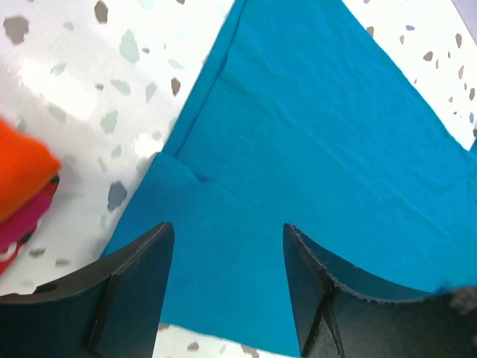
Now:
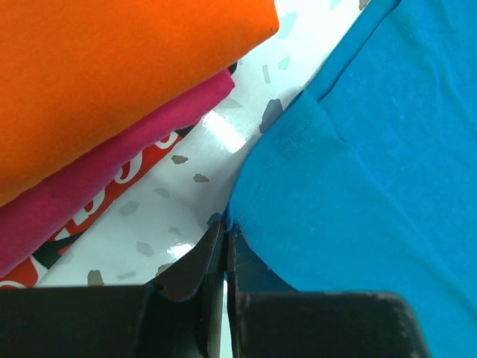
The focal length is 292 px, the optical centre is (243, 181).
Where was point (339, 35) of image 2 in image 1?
[161, 118]
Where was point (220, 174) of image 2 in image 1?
[81, 254]
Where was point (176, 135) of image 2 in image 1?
[15, 245]
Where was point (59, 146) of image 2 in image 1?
out of view
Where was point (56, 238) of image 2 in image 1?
out of view
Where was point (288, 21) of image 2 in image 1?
[111, 118]
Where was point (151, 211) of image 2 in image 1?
hidden
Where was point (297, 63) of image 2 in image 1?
[129, 149]
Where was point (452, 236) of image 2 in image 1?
hidden
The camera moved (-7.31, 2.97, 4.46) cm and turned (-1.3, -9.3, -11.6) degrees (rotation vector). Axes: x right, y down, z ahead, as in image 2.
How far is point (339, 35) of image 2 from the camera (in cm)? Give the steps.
Match in image 1: (161, 118)
Lens distortion: small
With the camera's turn undone = (161, 118) rotated by (1.3, 9.3, 11.6) degrees = (224, 103)
Disparity in x = 224 − 339 = -115 px
Pixels from centre = 224 − 243 = -19 px
Depth = (focal length × move right − pixels from centre × move ahead) ÷ disparity = (292 × (-7.31) − (-19) × 4.46) ÷ (-115) = (-2134.52 − (-84.74)) ÷ (-115) = -2049.78 ÷ (-115) = 17.8 cm
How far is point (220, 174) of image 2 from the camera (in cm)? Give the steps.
Match in image 1: (81, 254)
Lens distortion: small
With the camera's turn undone = (81, 254) rotated by (1.3, 9.3, 11.6) degrees = (129, 215)
Disparity in x = 129 − 220 = -91 px
Pixels from centre = 129 − 243 = -114 px
Depth = (focal length × move right − pixels from centre × move ahead) ÷ disparity = (292 × (-7.31) − (-114) × 4.46) ÷ (-91) = (-2134.52 − (-508.44)) ÷ (-91) = -1626.08 ÷ (-91) = 17.9 cm
